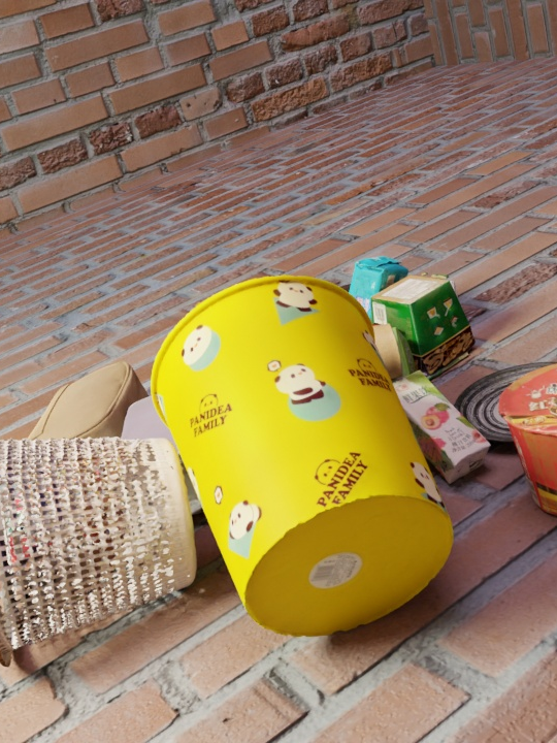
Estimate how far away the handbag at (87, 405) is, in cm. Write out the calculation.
Edges: (28, 436), (141, 383)
Real size ≈ 16.8 cm
Size in pixels = √((141 - 28)² + (436 - 383)²) = 125 px
Focal length ≈ 950 px
Depth = focal length · real size / size in pixels = 950 · 16.8 / 125 = 127.7 cm
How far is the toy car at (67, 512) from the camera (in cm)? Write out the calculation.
Edges: (33, 510), (110, 510)
Real size ≈ 8.4 cm
Size in pixels = 110 - 33 = 77 px
Depth = focal length · real size / size in pixels = 950 · 8.4 / 77 = 103.6 cm
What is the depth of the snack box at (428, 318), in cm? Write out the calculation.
Edges: (400, 280), (449, 368)
Real size ≈ 13.6 cm
Size in pixels = √((449 - 400)² + (368 - 280)²) = 101 px
Depth = focal length · real size / size in pixels = 950 · 13.6 / 101 = 127.9 cm
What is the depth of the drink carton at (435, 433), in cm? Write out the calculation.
Edges: (396, 380), (474, 470)
Real size ≈ 12.9 cm
Size in pixels = √((474 - 396)² + (470 - 380)²) = 119 px
Depth = focal length · real size / size in pixels = 950 · 12.9 / 119 = 103.0 cm
